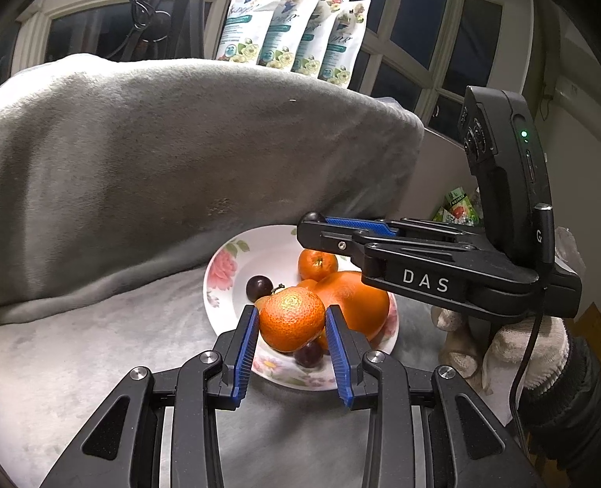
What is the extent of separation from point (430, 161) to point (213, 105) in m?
0.441

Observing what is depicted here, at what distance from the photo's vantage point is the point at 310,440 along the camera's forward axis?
128 mm

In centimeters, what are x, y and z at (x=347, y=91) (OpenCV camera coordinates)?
(5.1, -16.3, 21.6)

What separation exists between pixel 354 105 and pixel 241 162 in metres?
0.138

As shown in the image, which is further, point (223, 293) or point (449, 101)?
point (449, 101)

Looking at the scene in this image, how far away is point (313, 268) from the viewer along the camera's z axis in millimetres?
229

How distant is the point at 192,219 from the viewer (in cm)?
20.6

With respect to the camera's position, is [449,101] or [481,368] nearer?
[481,368]

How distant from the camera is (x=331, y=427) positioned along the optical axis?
5.48 inches

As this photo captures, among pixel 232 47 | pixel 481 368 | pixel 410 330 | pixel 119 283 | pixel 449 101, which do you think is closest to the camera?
pixel 481 368

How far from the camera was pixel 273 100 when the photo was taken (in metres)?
0.173

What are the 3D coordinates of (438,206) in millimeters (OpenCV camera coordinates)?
(413, -112, 625)

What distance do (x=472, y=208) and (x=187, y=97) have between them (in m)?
0.734

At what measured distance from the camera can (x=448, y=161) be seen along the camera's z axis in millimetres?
480

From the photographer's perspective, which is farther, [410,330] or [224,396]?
[410,330]

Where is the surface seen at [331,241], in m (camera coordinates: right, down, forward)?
(0.019, -0.001, 0.146)

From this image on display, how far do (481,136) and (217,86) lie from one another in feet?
0.564

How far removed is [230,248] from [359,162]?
0.190 m

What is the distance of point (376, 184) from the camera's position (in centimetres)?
33.8

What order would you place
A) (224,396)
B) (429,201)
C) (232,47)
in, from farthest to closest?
(429,201) > (232,47) > (224,396)

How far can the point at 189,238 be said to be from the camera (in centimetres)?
22.0

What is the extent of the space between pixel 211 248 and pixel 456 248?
0.719 ft

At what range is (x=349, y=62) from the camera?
350 mm
